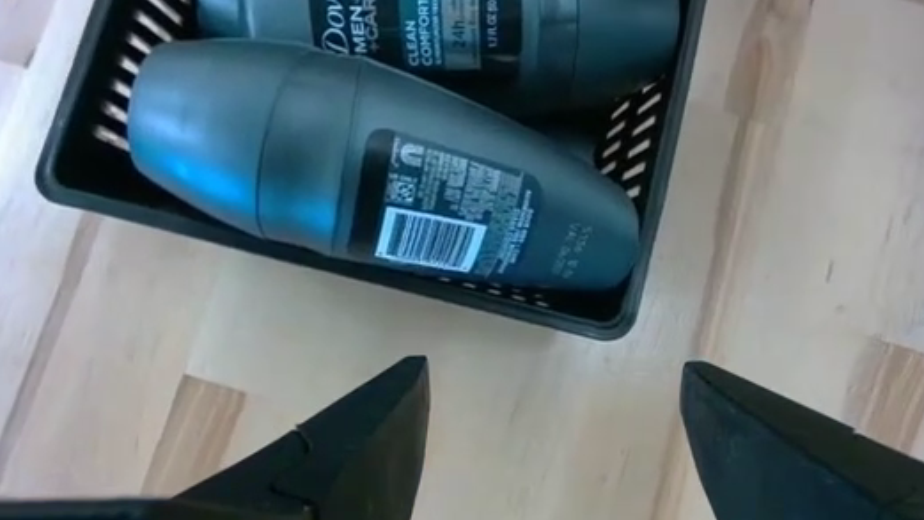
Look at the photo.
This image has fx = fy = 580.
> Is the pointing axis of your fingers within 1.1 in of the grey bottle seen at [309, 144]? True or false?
False.
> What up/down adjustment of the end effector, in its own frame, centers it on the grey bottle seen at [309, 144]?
Up 1.6 in.
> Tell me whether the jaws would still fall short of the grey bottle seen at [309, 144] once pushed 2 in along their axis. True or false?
False.
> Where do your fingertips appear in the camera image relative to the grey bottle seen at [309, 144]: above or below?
Below.
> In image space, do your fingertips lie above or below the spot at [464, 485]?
Above.
